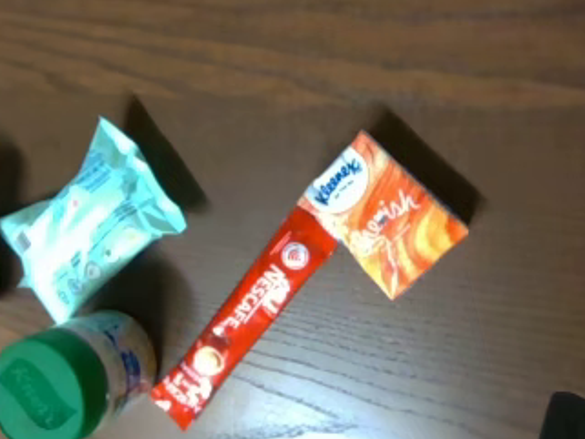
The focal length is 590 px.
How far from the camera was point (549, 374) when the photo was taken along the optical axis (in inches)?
12.35

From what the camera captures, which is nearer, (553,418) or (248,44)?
(553,418)

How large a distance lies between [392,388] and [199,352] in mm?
114

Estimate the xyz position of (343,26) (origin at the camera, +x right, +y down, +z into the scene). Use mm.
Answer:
(27, -107, 334)

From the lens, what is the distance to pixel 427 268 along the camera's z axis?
299 mm

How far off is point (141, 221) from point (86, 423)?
0.386ft

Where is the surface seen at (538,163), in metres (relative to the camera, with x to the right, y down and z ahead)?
(0.122, -0.028, 0.311)

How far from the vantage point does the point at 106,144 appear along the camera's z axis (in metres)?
0.350

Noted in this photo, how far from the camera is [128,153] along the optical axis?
0.348m

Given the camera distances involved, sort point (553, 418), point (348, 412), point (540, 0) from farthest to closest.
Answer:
point (348, 412) > point (540, 0) > point (553, 418)

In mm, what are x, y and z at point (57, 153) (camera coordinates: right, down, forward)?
(-161, -45, 390)

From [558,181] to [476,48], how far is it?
7.9 cm

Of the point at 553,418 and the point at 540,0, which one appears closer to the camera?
the point at 553,418

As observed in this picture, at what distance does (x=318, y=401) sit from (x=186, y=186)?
0.152m

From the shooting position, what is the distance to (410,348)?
1.090 feet

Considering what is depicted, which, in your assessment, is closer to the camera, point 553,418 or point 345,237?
point 553,418

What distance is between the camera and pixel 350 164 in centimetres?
30.5

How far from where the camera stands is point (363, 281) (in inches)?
13.29

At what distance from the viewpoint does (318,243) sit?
1.101 ft

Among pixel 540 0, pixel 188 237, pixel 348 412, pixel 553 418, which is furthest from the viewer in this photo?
pixel 188 237

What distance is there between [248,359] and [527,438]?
15.7cm

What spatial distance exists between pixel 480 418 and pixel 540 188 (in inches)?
4.90

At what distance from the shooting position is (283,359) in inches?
13.88
